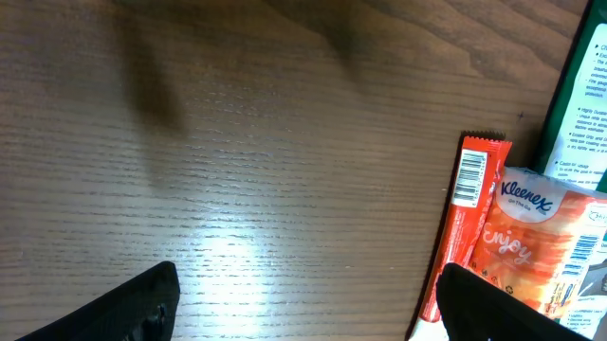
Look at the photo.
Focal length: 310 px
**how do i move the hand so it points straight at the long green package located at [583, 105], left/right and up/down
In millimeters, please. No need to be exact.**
169 mm right; 27 mm up

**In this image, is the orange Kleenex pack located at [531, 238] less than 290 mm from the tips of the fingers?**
yes

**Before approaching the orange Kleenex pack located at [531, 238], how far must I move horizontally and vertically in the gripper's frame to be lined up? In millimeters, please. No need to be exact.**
127 mm right; 37 mm down

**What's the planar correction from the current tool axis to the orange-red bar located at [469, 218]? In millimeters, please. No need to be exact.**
100 mm right; 36 mm down

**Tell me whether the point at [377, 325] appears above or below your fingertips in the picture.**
below

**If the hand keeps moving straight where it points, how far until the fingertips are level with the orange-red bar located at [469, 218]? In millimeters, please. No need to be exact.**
84 mm

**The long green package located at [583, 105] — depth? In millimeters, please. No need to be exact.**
184 mm

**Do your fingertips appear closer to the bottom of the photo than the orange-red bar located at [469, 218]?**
yes

